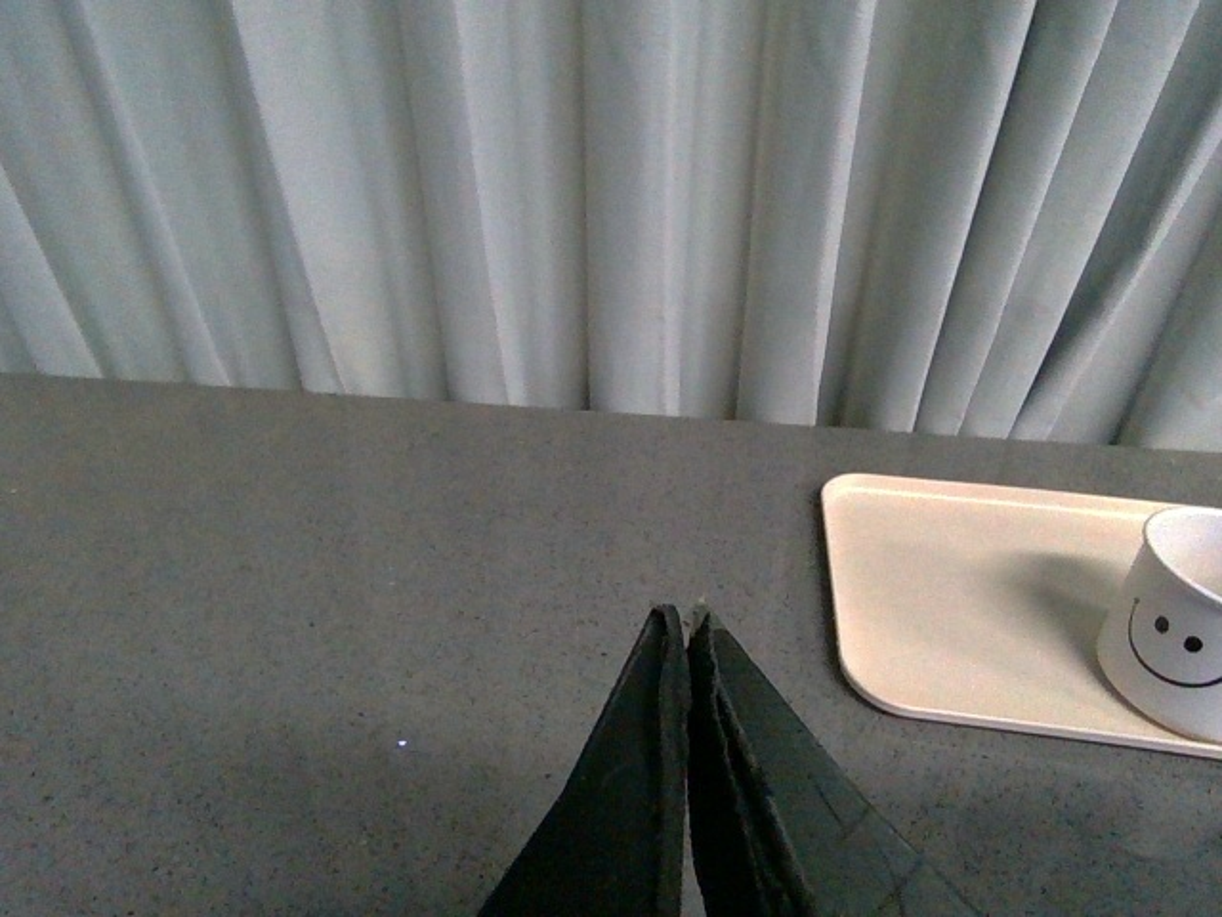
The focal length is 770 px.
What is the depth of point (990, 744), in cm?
37.7
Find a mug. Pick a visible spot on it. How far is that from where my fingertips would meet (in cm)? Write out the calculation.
Where the fingertips would meet: at (677, 630), depth ≈ 10.2 cm
Mug: at (1159, 639), depth ≈ 36.6 cm
Ahead = object depth - fingertip depth = 36.6 - 10.2 = 26.4 cm
Right of the fingertips ≈ 25.8 cm
Down from the fingertips ≈ 6.1 cm
Total distance = sqrt(ahead^2 + right^2 + down^2) = sqrt(26.4^2 + 25.8^2 + 6.1^2) = 37.4 cm
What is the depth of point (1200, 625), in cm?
34.5
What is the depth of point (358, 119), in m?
0.585
